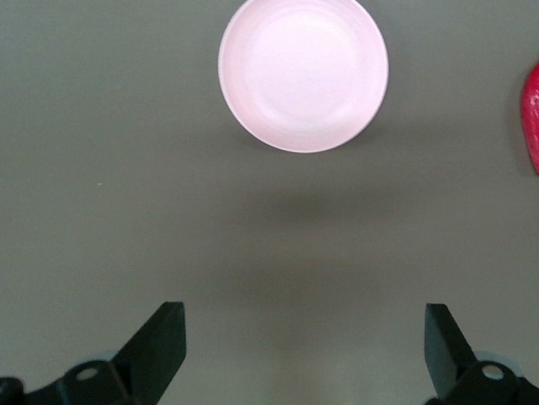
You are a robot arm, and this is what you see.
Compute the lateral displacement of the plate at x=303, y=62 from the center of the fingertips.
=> Left 2.4 cm.
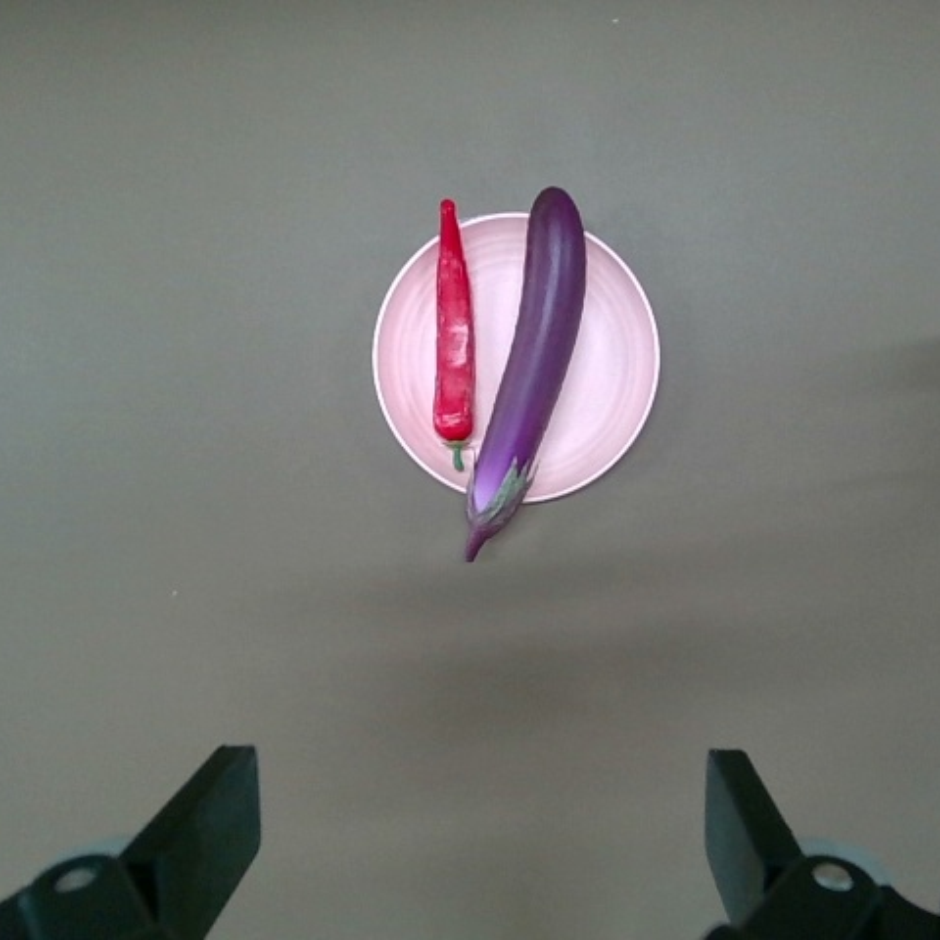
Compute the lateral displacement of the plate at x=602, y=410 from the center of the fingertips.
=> Right 5.8 cm.
